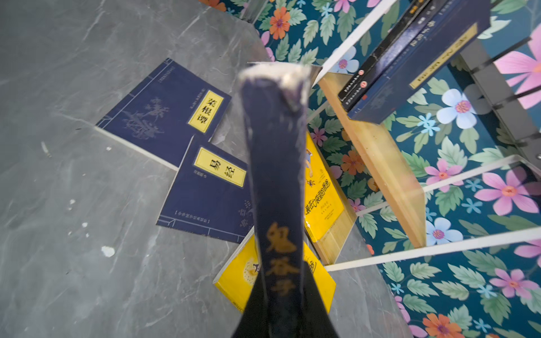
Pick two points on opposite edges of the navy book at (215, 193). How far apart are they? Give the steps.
True span: about 13.1 cm
Edge pixels: (200, 234), (231, 155)
Apparent span = sqrt((231 - 200)^2 + (234 - 155)^2) = 85 px
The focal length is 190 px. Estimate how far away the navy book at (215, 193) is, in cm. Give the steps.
Distance from the camera = focal length * true span / apparent span = 190 * 13.1 / 85 = 29.3 cm
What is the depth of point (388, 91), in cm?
27.2
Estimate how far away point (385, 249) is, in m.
0.580
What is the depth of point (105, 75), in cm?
28.0
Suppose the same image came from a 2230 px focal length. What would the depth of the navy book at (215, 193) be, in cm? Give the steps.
Distance from the camera = focal length * true span / apparent span = 2230 * 13.1 / 85 = 343.7 cm
